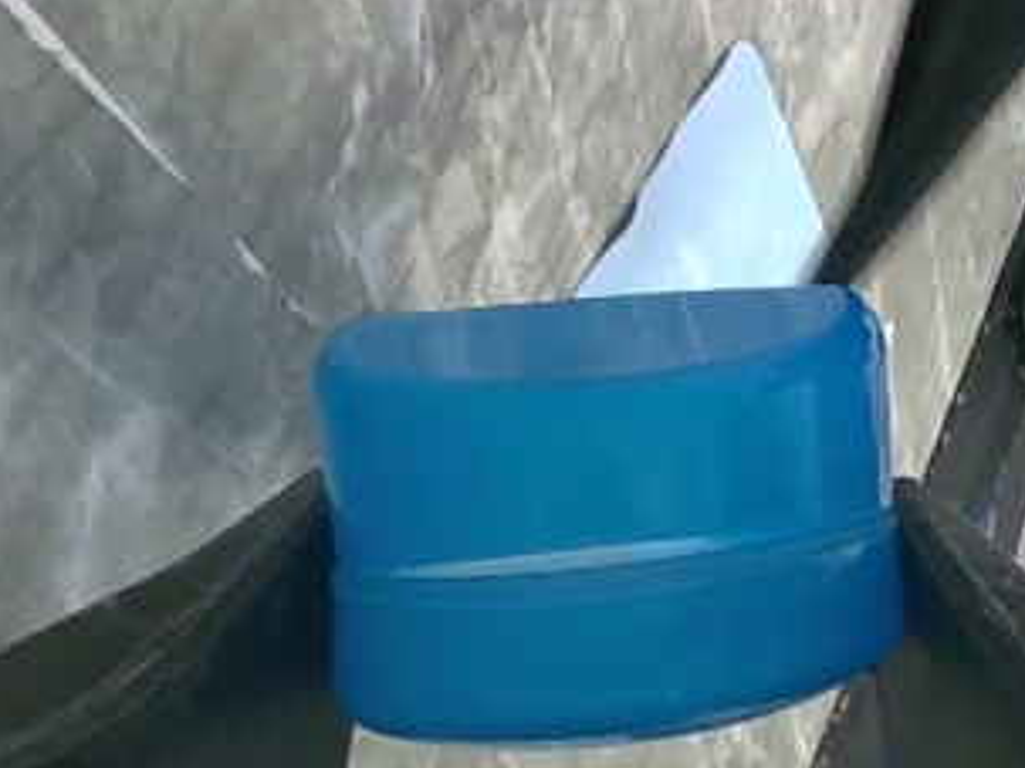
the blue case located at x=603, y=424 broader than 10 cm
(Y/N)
N

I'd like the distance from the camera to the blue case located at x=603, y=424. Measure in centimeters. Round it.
10

